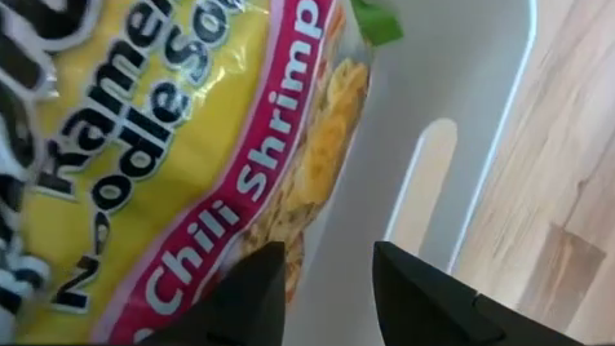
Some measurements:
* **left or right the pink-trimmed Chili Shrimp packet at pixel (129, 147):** left
